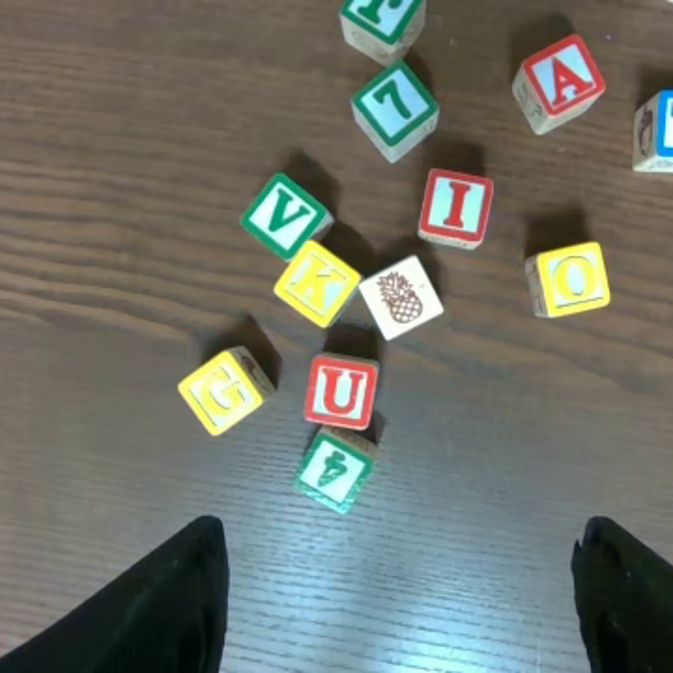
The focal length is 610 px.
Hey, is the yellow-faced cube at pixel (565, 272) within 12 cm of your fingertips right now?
no
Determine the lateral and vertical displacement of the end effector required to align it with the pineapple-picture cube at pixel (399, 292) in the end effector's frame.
right 0.1 cm; down 3.2 cm
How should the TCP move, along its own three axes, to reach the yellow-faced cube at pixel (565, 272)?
right 7.7 cm; down 2.3 cm; forward 19.1 cm
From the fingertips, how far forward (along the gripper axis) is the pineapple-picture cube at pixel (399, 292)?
18.8 cm
